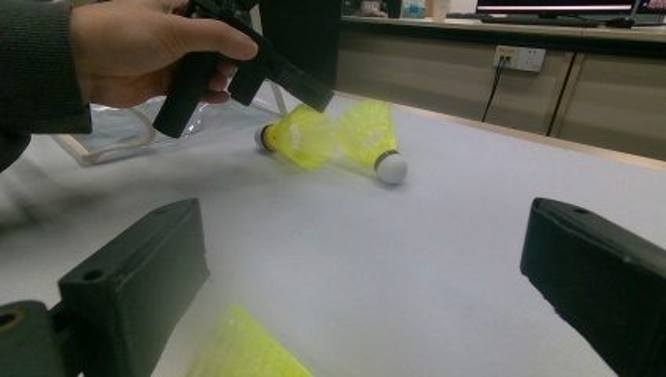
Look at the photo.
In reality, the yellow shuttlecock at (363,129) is 4.9 centimetres wide.
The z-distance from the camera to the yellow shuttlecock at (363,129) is 31.8 centimetres.
